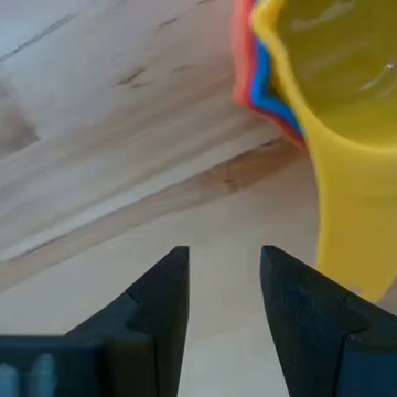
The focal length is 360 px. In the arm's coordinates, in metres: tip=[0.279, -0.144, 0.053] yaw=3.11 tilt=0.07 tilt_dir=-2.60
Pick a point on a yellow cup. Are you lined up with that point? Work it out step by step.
Yellow cup: at (371, 100)
Spot straight below the gripper: (209, 199)
Gap right in the image ≈ 0.062 m
Gap up in the image ≈ 0.047 m
Image right, in the arm's axes = (cos(yaw), sin(yaw)) = (cos(3.11), sin(3.11)) = (-1.000, 0.032)
Image up, in the arm's axes = (-sin(yaw), cos(yaw)) = (-0.032, -1.000)
Move = gap right × image right + gap up × image up = 0.062 × (-1.000, 0.032) + 0.047 × (-0.032, -1.000) = (-0.064, -0.045) m
Target = tip + move = (0.279, -0.144) + (-0.064, -0.045) = (0.215, -0.189) m
Distance to move = √((-0.064)² + (-0.045)²) = 0.078 m
Lined up (within 0.02 m)? 0.078 ≥ 0.02, so no
